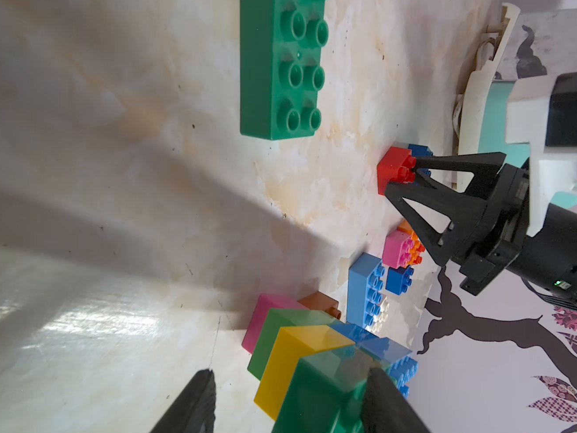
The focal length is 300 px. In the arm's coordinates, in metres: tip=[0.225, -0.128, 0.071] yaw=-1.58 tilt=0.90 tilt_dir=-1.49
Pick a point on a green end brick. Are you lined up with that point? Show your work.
Green end brick: pixel (284, 32)
Going straight down, the gripper lands at: (181, 310)
Error right in the picture ≈ 0.045 m
Error up in the picture ≈ 0.100 m
Picture right, in the arm's axes = (cos(yaw), sin(yaw)) = (cos(-1.58), sin(-1.58)) = (-0.009, -1.000)
Picture up, in the arm's axes = (-sin(yaw), cos(yaw)) = (1.000, -0.009)
Move = error right * picture right + error up * picture up = 0.045 * (-0.009, -1.000) + 0.100 * (1.000, -0.009) = (0.100, -0.046) m
New position = tip + move = (0.225, -0.128) + (0.100, -0.046) = (0.325, -0.174) m
Length of the move = sqrt(0.100^2 + (-0.046)^2) = 0.110 m
Lined up (within 0.02 m)? 0.110 >= 0.02, so no
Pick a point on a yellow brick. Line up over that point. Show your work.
Yellow brick: pixel (299, 342)
Going straight down, the gripper lands at: (181, 310)
Error right in the picture ≈ 0.023 m
Error up in the picture ≈ -0.007 m
Picture right, in the arm's axes = (cos(yaw), sin(yaw)) = (cos(-1.58), sin(-1.58)) = (-0.009, -1.000)
Picture up, in the arm's axes = (-sin(yaw), cos(yaw)) = (1.000, -0.009)
Move = error right * picture right + error up * picture up = 0.023 * (-0.009, -1.000) + (-0.007) * (1.000, -0.009) = (-0.007, -0.023) m
New position = tip + move = (0.225, -0.128) + (-0.007, -0.023) = (0.218, -0.151) m
Length of the move = sqrt((-0.007)^2 + (-0.023)^2) = 0.024 m
Lined up before moving (within 0.02 m)? 0.024 >= 0.02, so no
